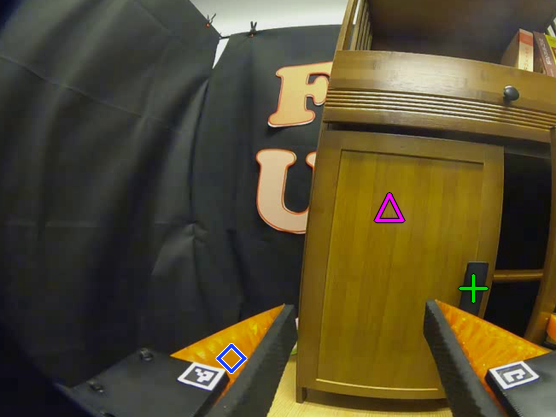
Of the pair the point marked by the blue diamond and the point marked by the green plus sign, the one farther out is the point marked by the green plus sign.
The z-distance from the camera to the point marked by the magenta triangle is 36.2 centimeters.
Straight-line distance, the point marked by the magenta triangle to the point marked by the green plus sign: 17.9 centimeters.
